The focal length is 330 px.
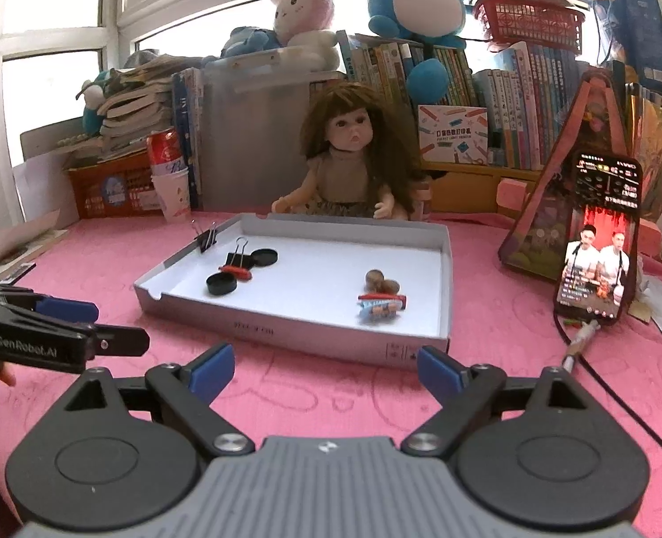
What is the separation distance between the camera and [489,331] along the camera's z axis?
0.268 meters

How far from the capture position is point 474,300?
31.0 centimetres

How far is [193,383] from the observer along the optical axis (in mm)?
94

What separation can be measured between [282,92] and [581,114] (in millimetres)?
474

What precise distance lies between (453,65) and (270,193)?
40.5 cm

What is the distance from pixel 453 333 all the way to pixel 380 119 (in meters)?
0.317

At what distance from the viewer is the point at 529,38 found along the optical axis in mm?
392

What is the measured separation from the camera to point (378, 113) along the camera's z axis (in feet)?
1.418

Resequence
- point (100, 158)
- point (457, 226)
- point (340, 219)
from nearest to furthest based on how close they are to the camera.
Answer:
1. point (340, 219)
2. point (457, 226)
3. point (100, 158)

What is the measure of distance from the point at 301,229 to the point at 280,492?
0.426 meters

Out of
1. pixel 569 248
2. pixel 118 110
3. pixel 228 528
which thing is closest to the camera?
pixel 228 528

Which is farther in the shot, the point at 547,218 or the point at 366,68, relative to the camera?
the point at 366,68

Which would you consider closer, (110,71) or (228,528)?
(228,528)

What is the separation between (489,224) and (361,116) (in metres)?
0.264

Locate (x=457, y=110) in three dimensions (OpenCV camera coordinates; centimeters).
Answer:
(20.3, -25.4, 46.1)

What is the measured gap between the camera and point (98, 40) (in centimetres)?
63.1

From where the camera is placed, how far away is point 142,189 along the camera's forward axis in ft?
2.074

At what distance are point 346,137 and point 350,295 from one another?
0.235 meters

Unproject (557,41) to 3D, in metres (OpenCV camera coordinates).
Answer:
(0.399, -0.398, 0.372)

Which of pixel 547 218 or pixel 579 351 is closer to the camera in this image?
pixel 579 351

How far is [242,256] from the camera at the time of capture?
15.15 inches

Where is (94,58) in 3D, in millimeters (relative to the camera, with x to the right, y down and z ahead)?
(-722, -643, 661)

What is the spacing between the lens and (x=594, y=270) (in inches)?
9.71
